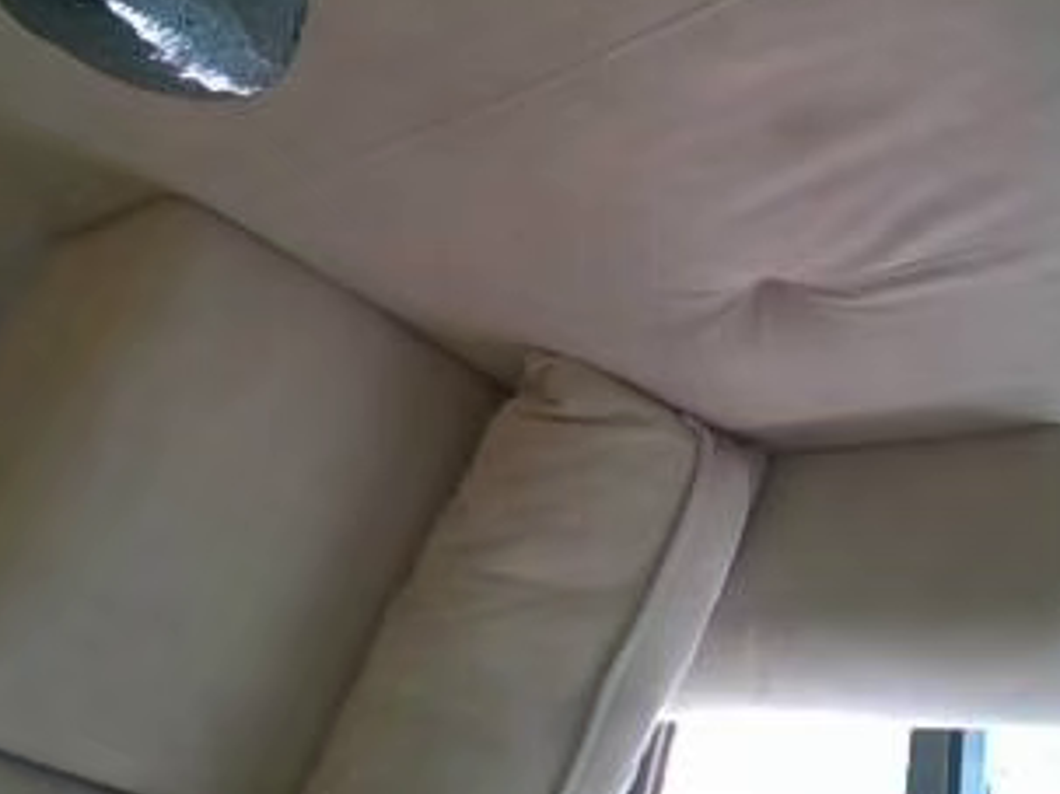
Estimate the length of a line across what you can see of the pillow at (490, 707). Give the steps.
Actual span ≈ 22.2 cm
Opposite edges: (372, 651), (632, 774)
Span in the image = √((632 - 372)² + (774 - 651)²) = 288 px
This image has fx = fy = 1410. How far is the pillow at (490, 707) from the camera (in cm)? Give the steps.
Depth = focal length × actual span / span in the image = 1410 × 22.2 / 288 = 108.7 cm
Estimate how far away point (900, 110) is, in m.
0.787
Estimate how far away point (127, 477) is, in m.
0.925
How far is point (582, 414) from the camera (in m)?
1.037
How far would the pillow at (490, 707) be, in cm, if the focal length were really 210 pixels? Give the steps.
Depth = focal length × actual span / span in the image = 210 × 22.2 / 288 = 16.2 cm
